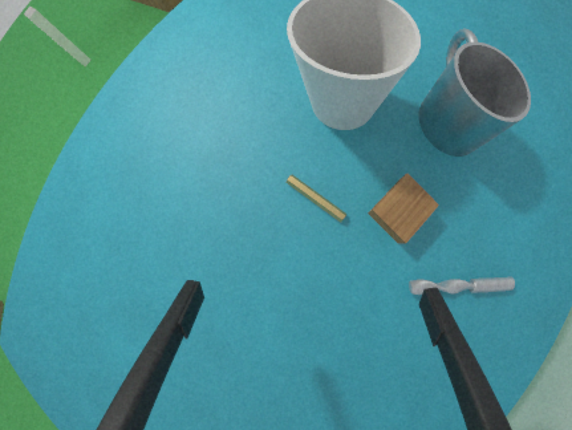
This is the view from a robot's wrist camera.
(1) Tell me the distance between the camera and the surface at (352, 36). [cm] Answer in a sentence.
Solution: I'd say 17.8 centimeters.
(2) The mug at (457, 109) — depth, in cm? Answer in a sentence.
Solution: The mug at (457, 109) sits about 15.6 centimeters away.
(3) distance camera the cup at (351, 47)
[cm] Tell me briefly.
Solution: Around 19.0 centimeters.
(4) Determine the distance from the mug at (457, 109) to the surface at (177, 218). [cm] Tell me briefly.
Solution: Somewhere around 23.7 centimeters.
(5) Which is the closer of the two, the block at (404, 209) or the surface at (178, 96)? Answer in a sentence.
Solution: I'd say the block at (404, 209).
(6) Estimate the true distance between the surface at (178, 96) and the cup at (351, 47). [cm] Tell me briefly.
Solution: Straight line: 16.9 centimeters.
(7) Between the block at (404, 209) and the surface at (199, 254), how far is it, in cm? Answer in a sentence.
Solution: I get 16.7 centimeters.
